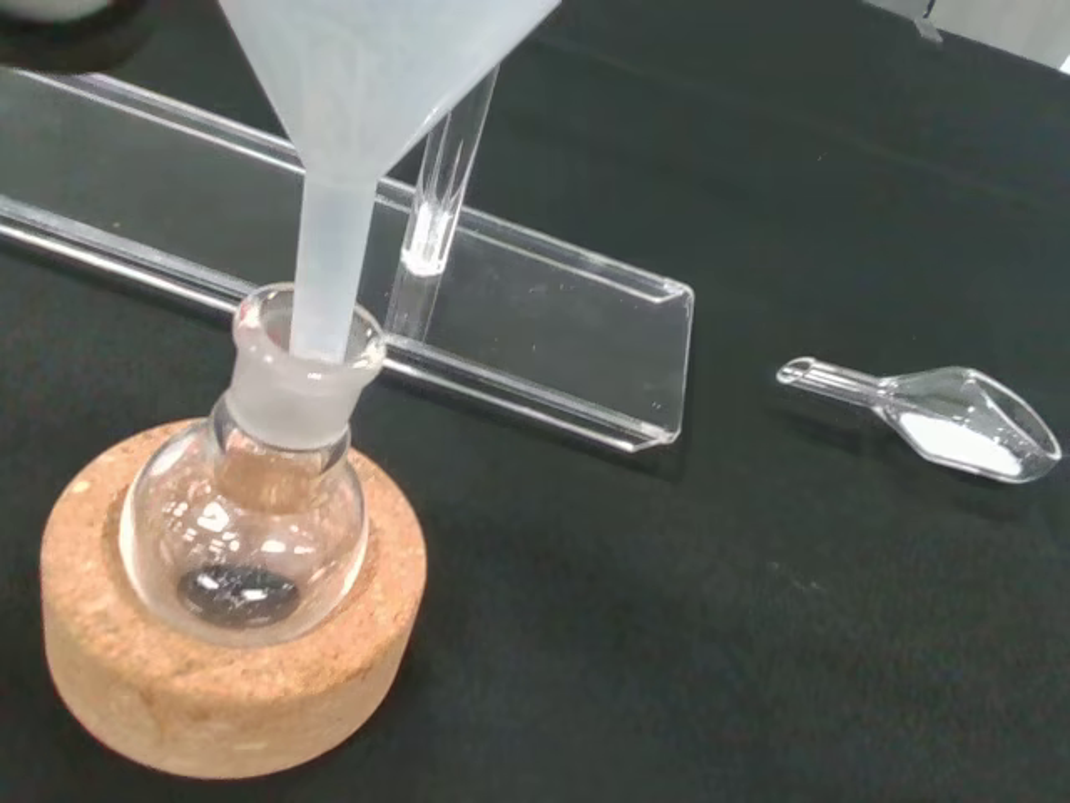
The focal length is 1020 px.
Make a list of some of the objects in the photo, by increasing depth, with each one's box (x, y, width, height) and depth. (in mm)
- round-bottom glass flask: [120, 284, 265, 363]; 200 mm
- clear glass tube: [385, 67, 113, 274]; 323 mm
- clear plastic stand: [0, 70, 694, 382]; 345 mm

